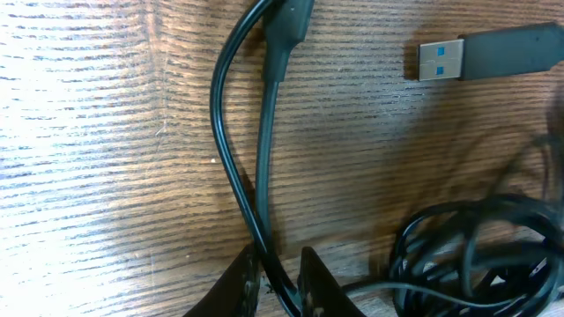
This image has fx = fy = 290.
[request] Estimate the distance between the camera and point <311, 282>. (in centimetres)
[reply] 6.9 cm, roughly.
[request] Tell me how far it is between point <376, 180> and point <275, 178>. (in centimetres)
[reply] About 4.0 cm, straight-line.
[request] What's the depth to point <376, 180>? (in centimetres)
[reply] Estimated at 10.8 cm.
[request] In this picture, how far from the camera is point <275, 178>? (in centimetres)
[reply] Close to 9.4 cm.
[request] Compute the depth difference, point <270, 202> minus point <73, 42>. (in centimetres)
[reply] 3.0 cm more distance.
[request] Depth reading at point <354, 150>? (in centimetres)
[reply] 10.1 cm, roughly.
[request] Check whether the distance from the camera to point <272, 235> exceeds 5 cm. (yes/no)
[reply] Yes
